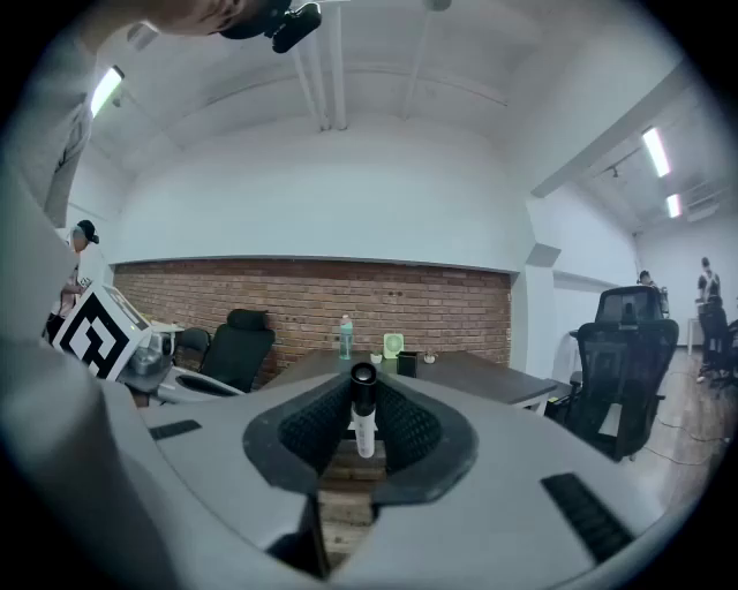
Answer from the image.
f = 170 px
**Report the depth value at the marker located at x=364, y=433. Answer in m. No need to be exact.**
0.1 meters

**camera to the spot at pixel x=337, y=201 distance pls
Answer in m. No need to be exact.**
1.3 meters

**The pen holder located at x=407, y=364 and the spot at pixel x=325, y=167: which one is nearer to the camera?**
The pen holder located at x=407, y=364

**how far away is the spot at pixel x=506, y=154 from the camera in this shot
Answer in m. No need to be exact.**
1.3 meters

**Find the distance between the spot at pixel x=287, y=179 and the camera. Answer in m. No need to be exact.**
1.3 meters

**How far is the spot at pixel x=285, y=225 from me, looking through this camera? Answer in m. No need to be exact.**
1.2 meters

